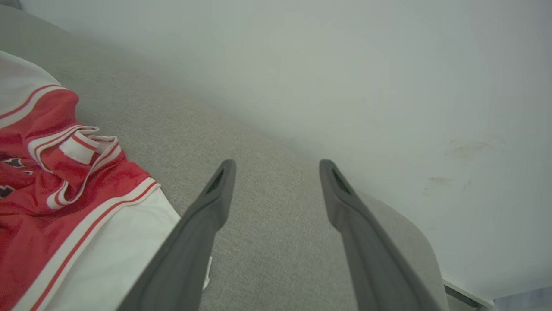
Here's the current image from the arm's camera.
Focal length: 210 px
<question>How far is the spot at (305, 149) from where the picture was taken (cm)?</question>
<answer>57.1 cm.</answer>
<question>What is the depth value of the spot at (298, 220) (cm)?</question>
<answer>29.3 cm.</answer>
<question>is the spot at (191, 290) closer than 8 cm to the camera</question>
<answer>Yes.</answer>
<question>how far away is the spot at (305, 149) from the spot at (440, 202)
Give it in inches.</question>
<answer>14.6 in.</answer>
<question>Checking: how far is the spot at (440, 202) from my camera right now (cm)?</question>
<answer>52.0 cm.</answer>
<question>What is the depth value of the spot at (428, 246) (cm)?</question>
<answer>38.3 cm.</answer>
